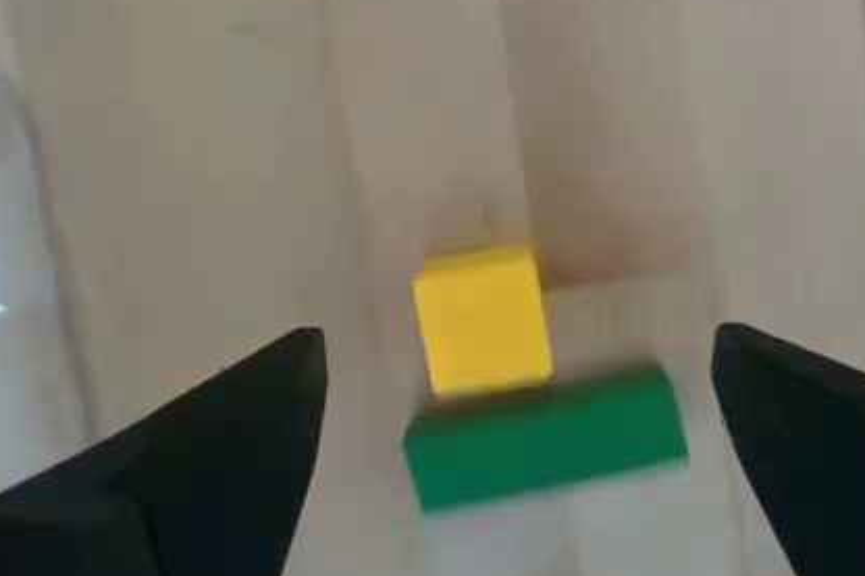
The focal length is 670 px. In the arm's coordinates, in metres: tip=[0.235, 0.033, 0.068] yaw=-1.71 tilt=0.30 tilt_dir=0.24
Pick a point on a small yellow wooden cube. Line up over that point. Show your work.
Small yellow wooden cube: pixel (481, 317)
Spot straight below the gripper: (523, 305)
Error right in the picture ~ -0.010 m
Error up in the picture ~ -0.003 m
Picture right, in the arm's axes = (cos(yaw), sin(yaw)) = (cos(-1.71), sin(-1.71)) = (-0.139, -0.990)
Picture up, in the arm's axes = (-sin(yaw), cos(yaw)) = (0.990, -0.139)
Move = error right * picture right + error up * picture up = -0.010 * (-0.139, -0.990) + (-0.003) * (0.990, -0.139) = (-0.002, 0.010) m
Goal = tip + move = (0.235, 0.033) + (-0.002, 0.010) = (0.233, 0.043) m
Length of the move = sqrt((-0.002)**2 + 0.010**2) = 0.010 m
Lined up already (within 0.02 m)? 0.010 < 0.02, so yes
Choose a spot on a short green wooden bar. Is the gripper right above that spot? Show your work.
Short green wooden bar: pixel (545, 437)
Spot straight below the gripper: (523, 305)
Error right in the picture ~ 0.006 m
Error up in the picture ~ -0.037 m
Picture right, in the arm's axes = (cos(yaw), sin(yaw)) = (cos(-1.71), sin(-1.71)) = (-0.139, -0.990)
Picture up, in the arm's axes = (-sin(yaw), cos(yaw)) = (0.990, -0.139)
Move = error right * picture right + error up * picture up = 0.006 * (-0.139, -0.990) + (-0.037) * (0.990, -0.139) = (-0.037, -0.001) m
Goal = tip + move = (0.235, 0.033) + (-0.037, -0.001) = (0.198, 0.032) m
Length of the move = sqrt((-0.037)**2 + (-0.001)**2) = 0.037 m
Lined up (within 0.02 m)? 0.037 >= 0.02, so no
